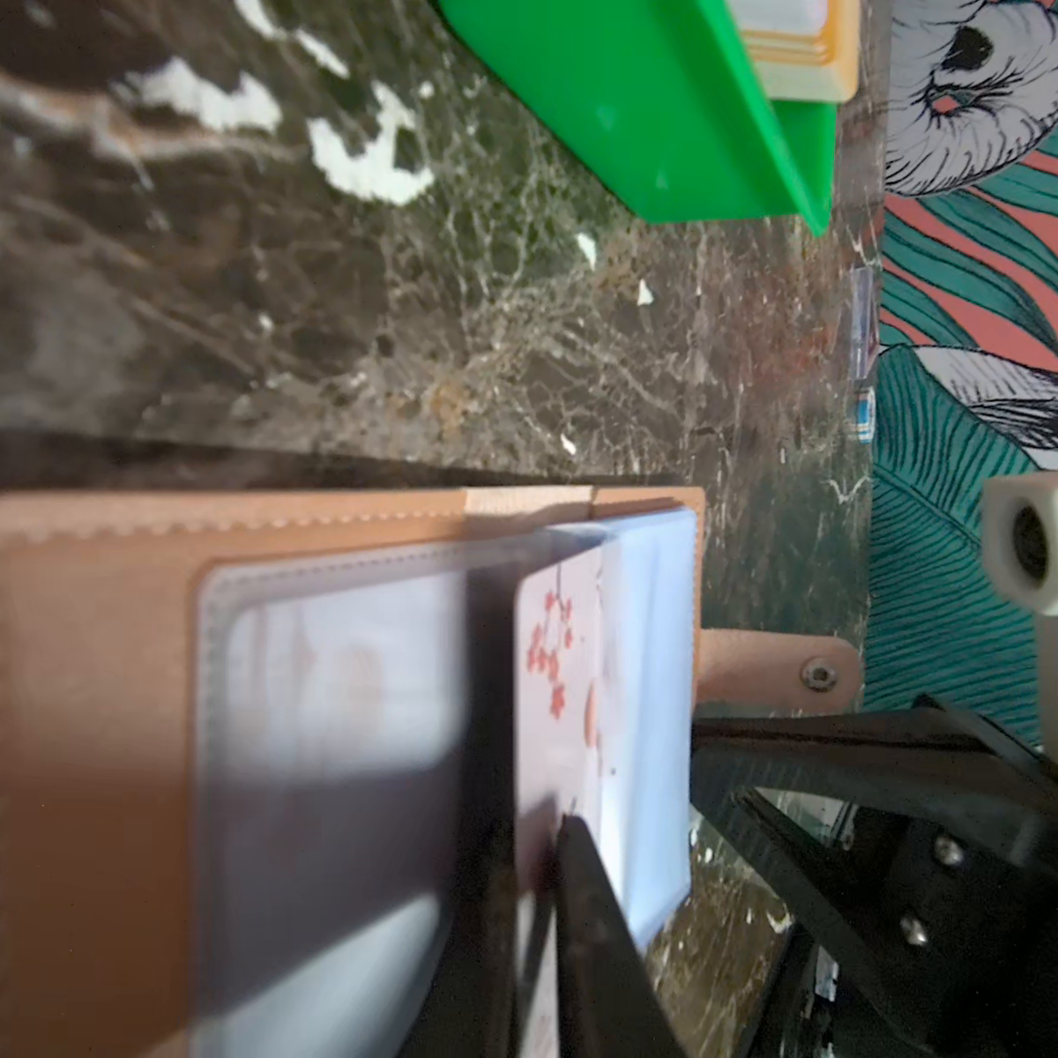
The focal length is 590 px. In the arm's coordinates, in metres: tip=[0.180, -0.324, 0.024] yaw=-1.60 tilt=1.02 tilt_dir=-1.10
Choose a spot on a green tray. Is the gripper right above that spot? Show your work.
Green tray: pixel (637, 78)
Going straight down, the gripper lands at: (459, 826)
Error right in the image ≈ 0.013 m
Error up in the image ≈ 0.113 m
Image right, in the arm's axes = (cos(yaw), sin(yaw)) = (cos(-1.60), sin(-1.60)) = (-0.029, -1.000)
Image up, in the arm's axes = (-sin(yaw), cos(yaw)) = (1.000, -0.029)
Move = error right * image right + error up * image up = 0.013 * (-0.029, -1.000) + 0.113 * (1.000, -0.029) = (0.113, -0.016) m
Target = tip + move = (0.180, -0.324) + (0.113, -0.016) = (0.293, -0.340) m
Length of the move = sqrt(0.113^2 + (-0.016)^2) = 0.114 m
Lined up (within 0.02 m)? 0.114 >= 0.02, so no
